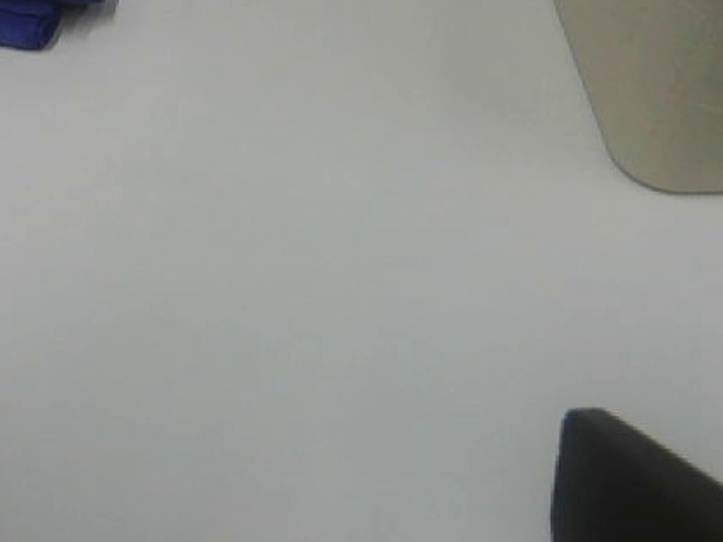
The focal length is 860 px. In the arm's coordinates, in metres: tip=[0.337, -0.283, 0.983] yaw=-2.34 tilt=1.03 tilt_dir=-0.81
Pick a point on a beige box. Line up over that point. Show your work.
Beige box: at (675, 25)
Where the gripper would land: below the picture
Gap right in the picture ≈ 0.192 m
Gap up in the picture ≈ 0.256 m
Picture right, in the arm's axes = (cos(yaw), sin(yaw)) = (cos(-2.34), sin(-2.34)) = (-0.696, -0.718)
Picture up, in the arm's axes = (-sin(yaw), cos(yaw)) = (0.718, -0.696)
Move = gap right × picture right + gap up × picture up = 0.192 × (-0.696, -0.718) + 0.256 × (0.718, -0.696) = (0.050, -0.316) m
New position = tip + move = (0.337, -0.283) + (0.050, -0.316) = (0.387, -0.599) m
Distance to move = √(0.050² + (-0.316)²) = 0.320 m
Lined up before moving (within 0.02 m)? 0.320 ≥ 0.02, so no
